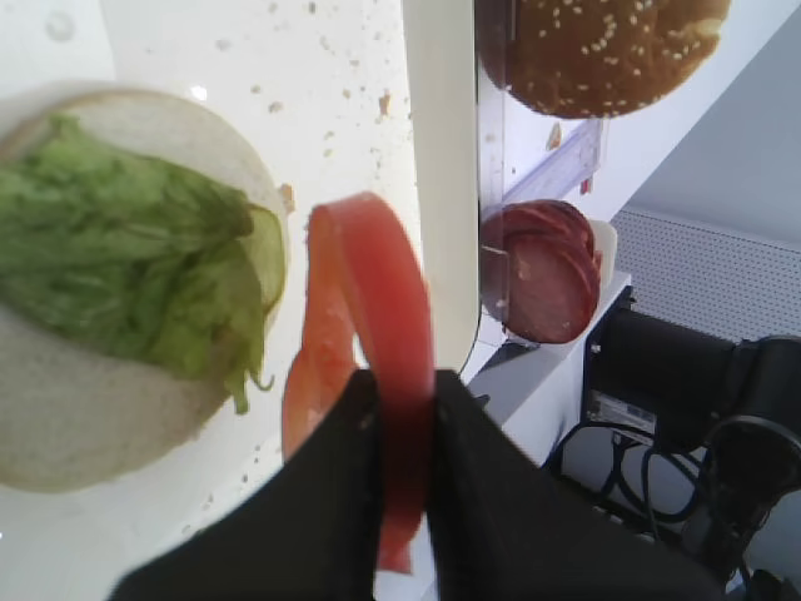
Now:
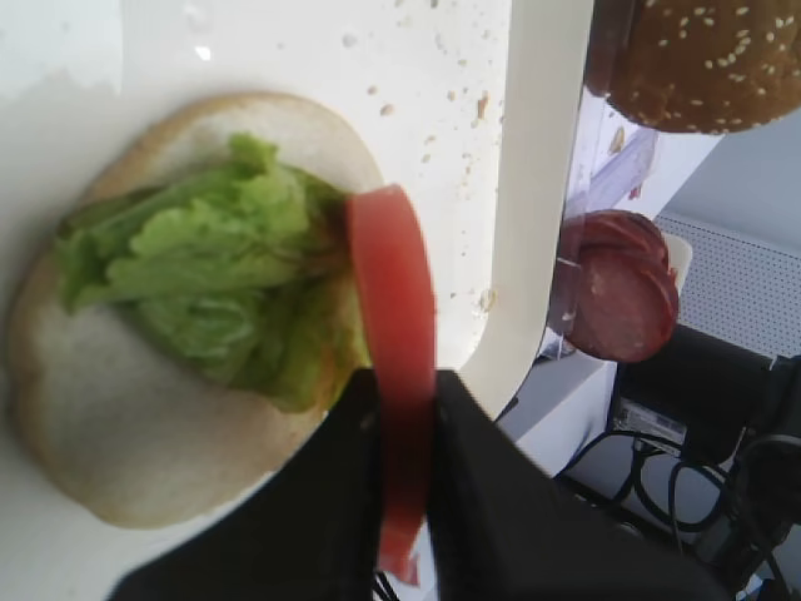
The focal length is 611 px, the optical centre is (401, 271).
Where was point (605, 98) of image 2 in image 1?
[507, 91]
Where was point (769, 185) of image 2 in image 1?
[759, 181]
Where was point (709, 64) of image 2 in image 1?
[585, 50]
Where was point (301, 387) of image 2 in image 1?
[185, 356]
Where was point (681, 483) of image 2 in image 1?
[653, 471]
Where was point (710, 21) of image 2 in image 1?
[578, 10]
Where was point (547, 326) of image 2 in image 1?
[482, 312]
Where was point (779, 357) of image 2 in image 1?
[743, 341]
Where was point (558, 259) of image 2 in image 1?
[484, 248]
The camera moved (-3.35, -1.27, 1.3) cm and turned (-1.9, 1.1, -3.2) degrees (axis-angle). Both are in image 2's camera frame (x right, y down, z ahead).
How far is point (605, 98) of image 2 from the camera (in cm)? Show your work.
Match in image 1: (507, 91)
Lens distortion: small
Without the rotation = (507, 91) rotated by (1.9, -1.1, 3.2) degrees = (506, 75)
Shift in x = 506 - 605 = -99 px
Pixels from centre = 506 - 401 = 105 px
Depth = (focal length × move right - pixels from centre × move ahead) / shift = (611 × (-3.35) - 105 × 1.3) / (-99) = (-2046.85 - 136.5) / (-99) = -2183.35 / (-99) = 22.1 cm
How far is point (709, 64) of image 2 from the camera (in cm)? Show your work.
Match in image 1: (585, 50)
Lens distortion: small
Without the rotation = (585, 50) rotated by (1.9, -1.1, 3.2) degrees = (587, 39)
Shift in x = 587 - 709 = -122 px
Pixels from centre = 587 - 401 = 186 px
Depth = (focal length × move right - pixels from centre × move ahead) / shift = (611 × (-3.35) - 186 × 1.3) / (-122) = (-2046.85 - 241.8) / (-122) = -2288.65 / (-122) = 18.8 cm
